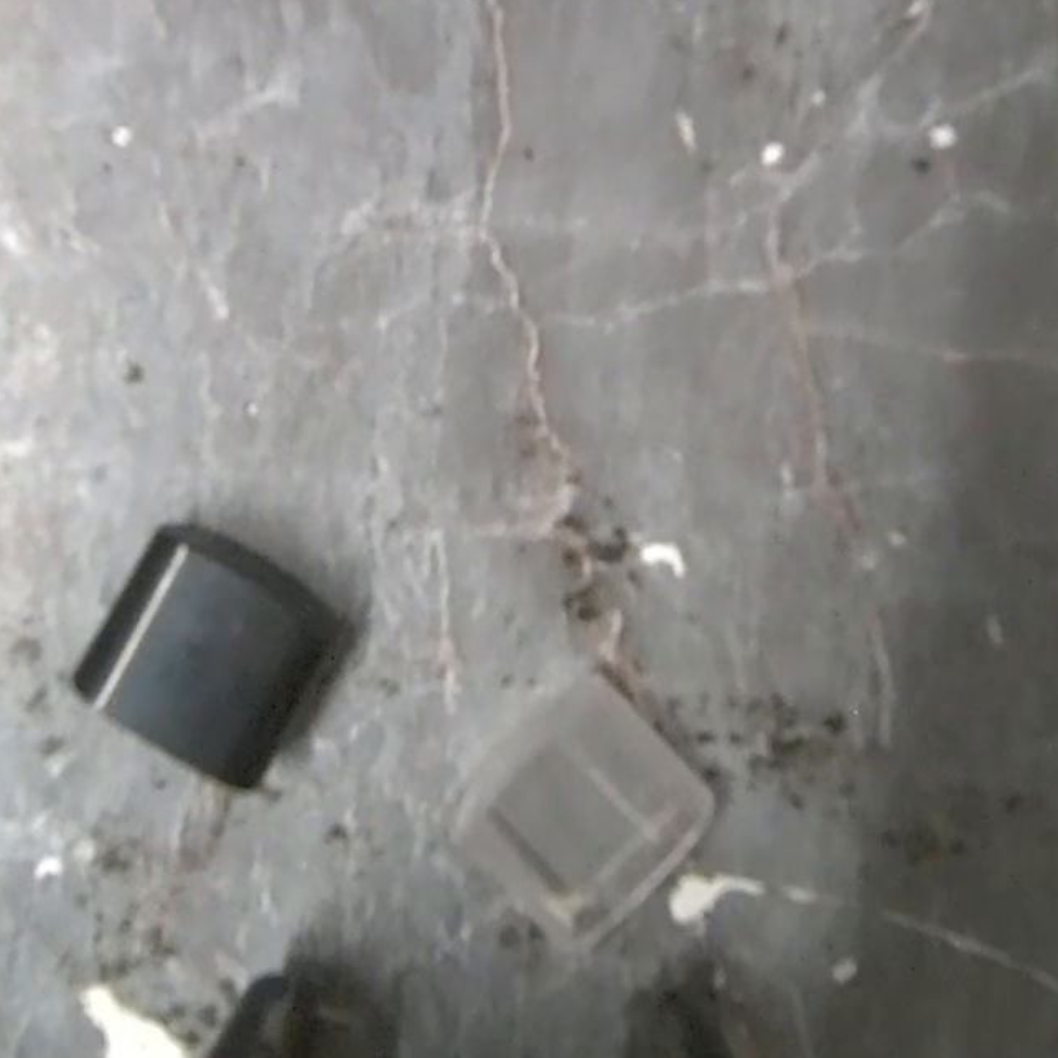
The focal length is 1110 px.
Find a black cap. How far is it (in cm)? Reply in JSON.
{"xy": [210, 651], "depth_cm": 8.7}
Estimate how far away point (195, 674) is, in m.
0.09
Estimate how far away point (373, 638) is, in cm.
9.5
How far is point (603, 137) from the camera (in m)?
0.09
